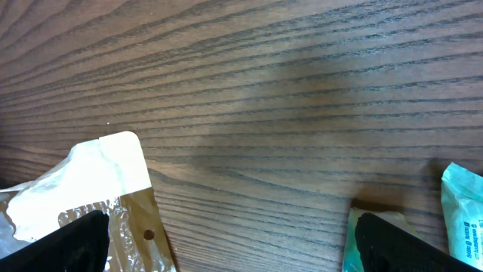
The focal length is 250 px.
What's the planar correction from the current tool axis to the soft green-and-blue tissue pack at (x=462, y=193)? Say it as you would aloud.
ninety-two millimetres to the right, eight millimetres up
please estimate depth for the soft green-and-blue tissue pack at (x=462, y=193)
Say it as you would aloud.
one hundred millimetres
